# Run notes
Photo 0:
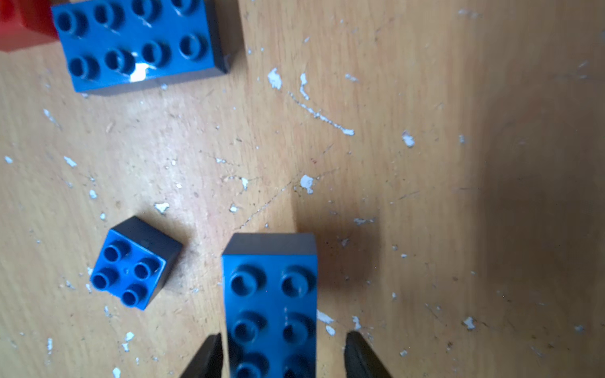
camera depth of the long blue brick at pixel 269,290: 0.086 m.
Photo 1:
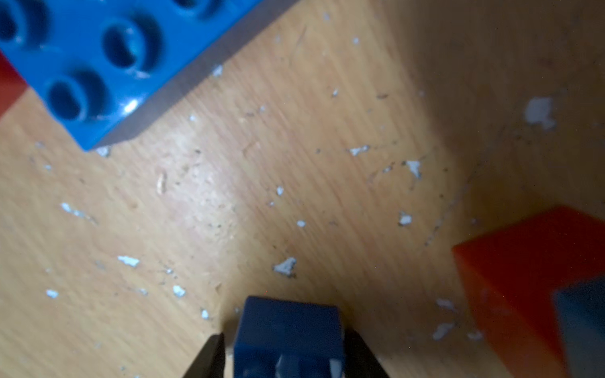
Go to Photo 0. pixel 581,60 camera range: 0.130 m.
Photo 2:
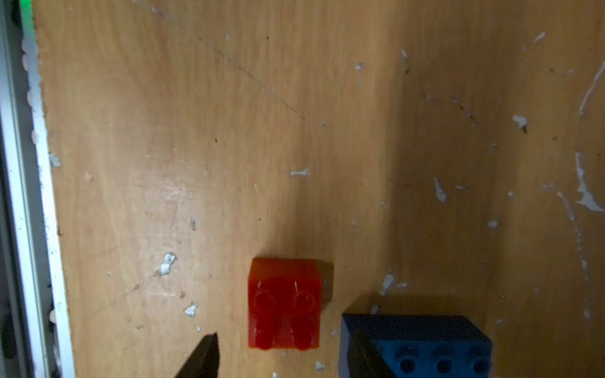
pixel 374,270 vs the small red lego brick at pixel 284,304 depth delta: 0.022 m.
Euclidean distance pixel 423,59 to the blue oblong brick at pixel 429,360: 0.124 m.
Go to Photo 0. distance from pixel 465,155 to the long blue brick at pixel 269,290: 0.111 m.
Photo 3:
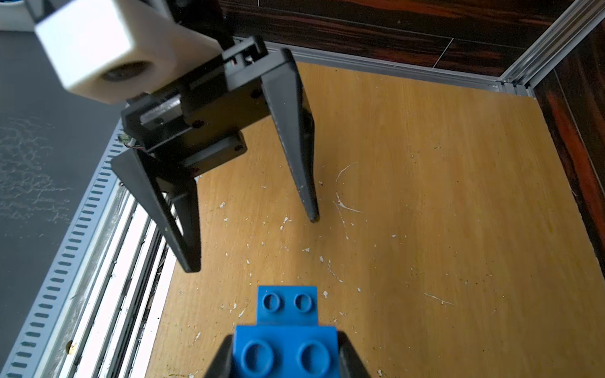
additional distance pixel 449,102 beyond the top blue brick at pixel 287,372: 0.544 m.
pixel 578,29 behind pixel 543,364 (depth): 0.176 m.
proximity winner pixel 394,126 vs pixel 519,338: Pixel 519,338.
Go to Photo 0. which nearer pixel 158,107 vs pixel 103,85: Pixel 103,85.
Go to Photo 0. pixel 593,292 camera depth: 0.155 m.
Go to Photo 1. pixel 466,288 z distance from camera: 0.089 m.
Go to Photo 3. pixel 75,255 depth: 0.368 m.
